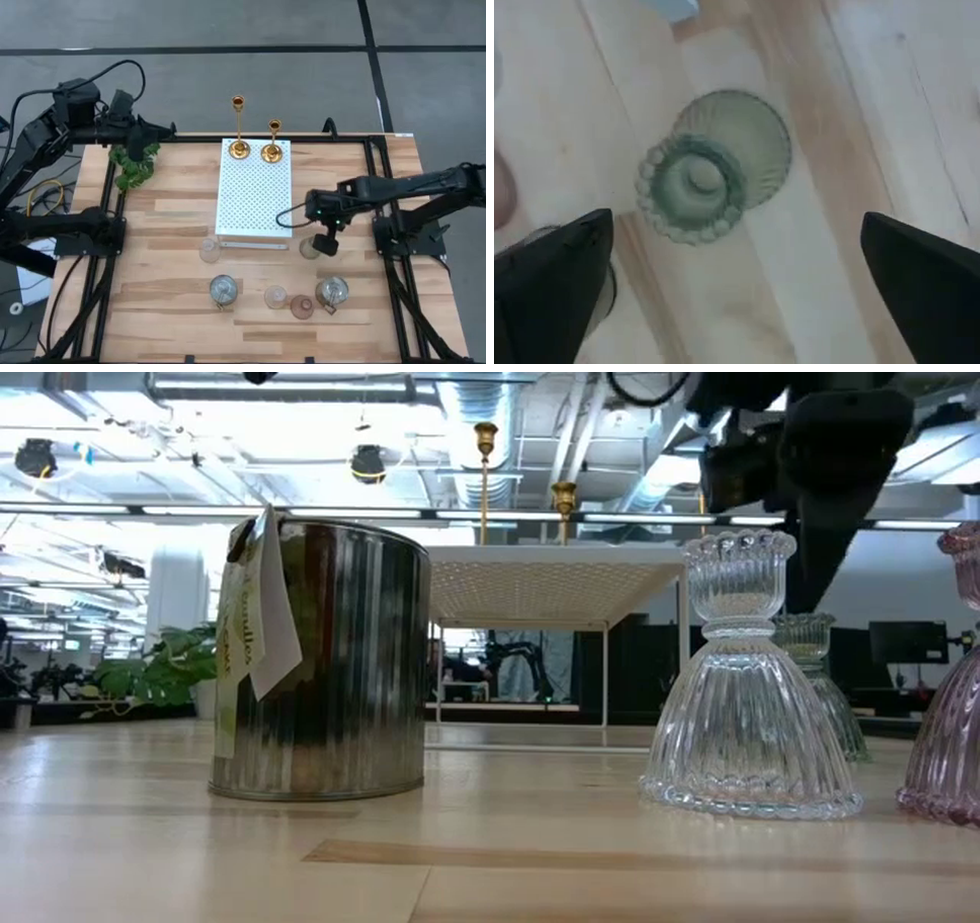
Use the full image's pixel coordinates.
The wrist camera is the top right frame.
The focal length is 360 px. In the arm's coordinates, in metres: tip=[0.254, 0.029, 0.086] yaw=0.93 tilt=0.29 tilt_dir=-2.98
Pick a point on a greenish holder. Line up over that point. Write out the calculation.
Greenish holder: at (710, 168)
Going straight down, the gripper lands at: (747, 207)
Error right in the picture ≈ -0.013 m
Error up in the picture ≈ 0.014 m
Picture right, in the arm's axes = (cos(yaw), sin(yaw)) = (cos(0.93), sin(0.93)) = (0.598, 0.802)
Picture up, in the arm's axes = (-sin(yaw), cos(yaw)) = (-0.802, 0.598)
Move = error right · picture right + error up · picture up = -0.013 · (0.598, 0.802) + 0.014 · (-0.802, 0.598) = (-0.019, -0.002) m
New position = tip + move = (0.254, 0.029) + (-0.019, -0.002) = (0.235, 0.027) m
Length of the move = √((-0.019)² + (-0.002)²) = 0.019 m
Lined up to begin with (within 0.02 m)? 0.019 < 0.02, so yes
